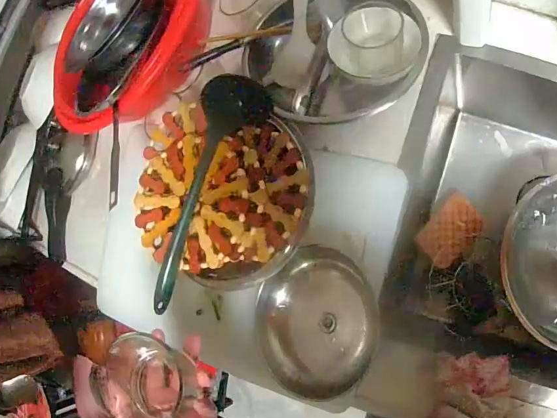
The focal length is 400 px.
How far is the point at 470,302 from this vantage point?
1.874ft

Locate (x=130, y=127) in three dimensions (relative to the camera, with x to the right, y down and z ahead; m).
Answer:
(-0.262, -0.142, 0.653)

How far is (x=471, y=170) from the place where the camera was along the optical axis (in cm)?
60.3

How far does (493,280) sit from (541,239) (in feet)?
0.349

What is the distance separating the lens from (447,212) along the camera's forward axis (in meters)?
0.602

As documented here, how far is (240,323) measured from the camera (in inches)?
20.42

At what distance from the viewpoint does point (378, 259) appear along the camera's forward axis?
0.462m

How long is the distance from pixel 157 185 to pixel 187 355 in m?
0.223

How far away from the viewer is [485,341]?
0.552m

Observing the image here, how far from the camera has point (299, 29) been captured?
1.591ft

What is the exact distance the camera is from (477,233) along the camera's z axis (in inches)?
23.17

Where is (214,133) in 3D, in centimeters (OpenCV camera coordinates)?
(-8.1, -9.1, 48.1)

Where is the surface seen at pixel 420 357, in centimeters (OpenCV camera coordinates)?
(18.9, 20.3, 49.7)

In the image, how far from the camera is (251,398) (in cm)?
129.4
